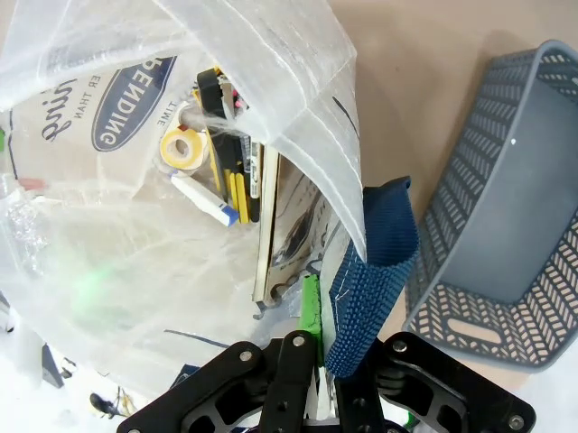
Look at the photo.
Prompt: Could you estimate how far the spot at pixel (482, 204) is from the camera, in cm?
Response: roughly 33.8cm

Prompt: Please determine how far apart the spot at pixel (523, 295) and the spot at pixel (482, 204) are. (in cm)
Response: roughly 15.0cm

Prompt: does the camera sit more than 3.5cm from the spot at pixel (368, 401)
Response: yes

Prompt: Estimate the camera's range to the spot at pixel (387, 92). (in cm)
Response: roughly 32.3cm

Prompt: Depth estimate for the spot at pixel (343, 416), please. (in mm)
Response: roughly 74mm

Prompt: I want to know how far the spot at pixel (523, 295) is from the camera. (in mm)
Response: roughly 355mm

